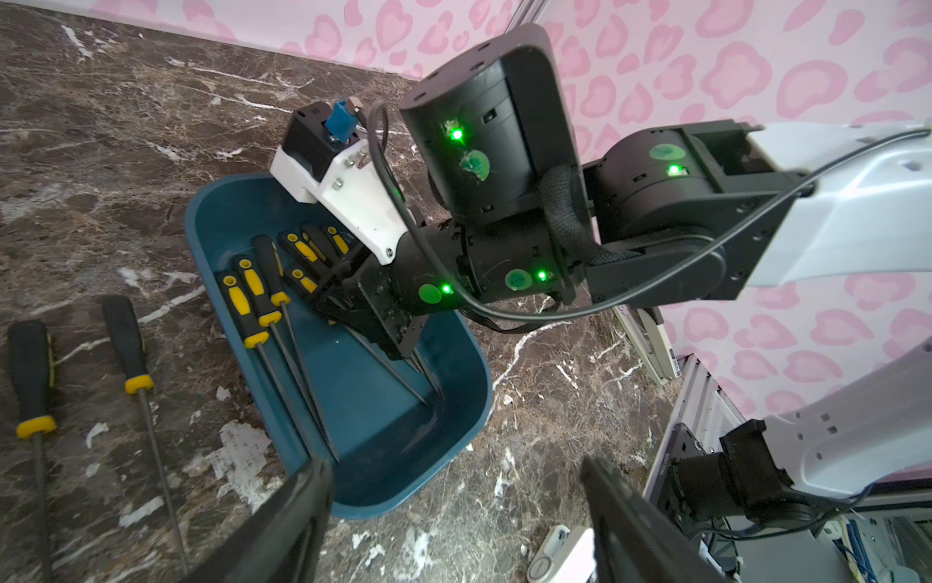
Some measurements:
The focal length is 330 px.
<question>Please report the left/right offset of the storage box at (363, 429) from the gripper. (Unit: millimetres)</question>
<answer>Left: 75 mm.</answer>
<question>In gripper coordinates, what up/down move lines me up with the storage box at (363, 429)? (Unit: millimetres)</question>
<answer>Down: 126 mm.</answer>
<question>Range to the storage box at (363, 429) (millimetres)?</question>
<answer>About 265 mm.</answer>
